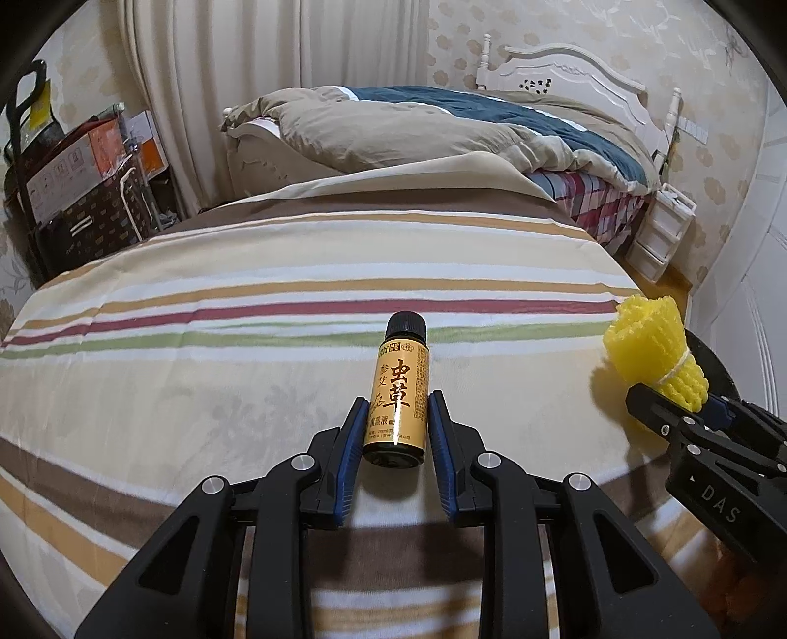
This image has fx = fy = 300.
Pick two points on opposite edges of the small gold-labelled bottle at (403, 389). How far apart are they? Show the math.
True size ≈ 2.2 cm
Endpoints: (372, 385), (427, 393)
Size in the image = sqrt((427 - 372)^2 + (393 - 385)^2) = 56 px
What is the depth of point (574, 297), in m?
0.194
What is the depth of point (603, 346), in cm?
16.4
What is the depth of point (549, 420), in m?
0.132
